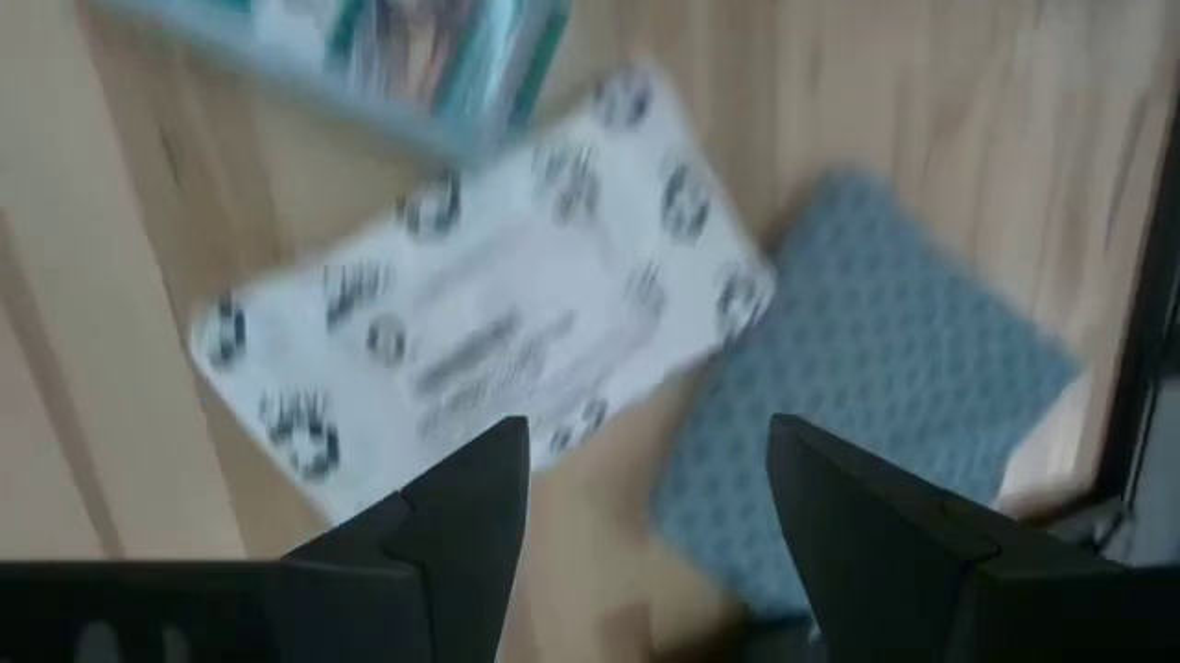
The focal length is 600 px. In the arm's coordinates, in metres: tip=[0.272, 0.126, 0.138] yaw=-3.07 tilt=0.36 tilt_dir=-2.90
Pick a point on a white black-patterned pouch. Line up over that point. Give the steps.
White black-patterned pouch: pixel (482, 350)
Where the gripper would land: (508, 299)
Error right in the picture: about -0.010 m
Error up in the picture: about -0.017 m
Picture right, in the arm's axes = (cos(yaw), sin(yaw)) = (cos(-3.07), sin(-3.07)) = (-0.997, -0.072)
Picture up, in the arm's axes = (-sin(yaw), cos(yaw)) = (0.072, -0.997)
Move = error right * picture right + error up * picture up = -0.010 * (-0.997, -0.072) + (-0.017) * (0.072, -0.997) = (0.009, 0.018) m
New position = tip + move = (0.272, 0.126) + (0.009, 0.018) = (0.281, 0.144) m
Distance to move = sqrt(0.009^2 + 0.018^2) = 0.02012 m
Lined up before the move (within 0.02 m)? 0.02012 >= 0.02, so no
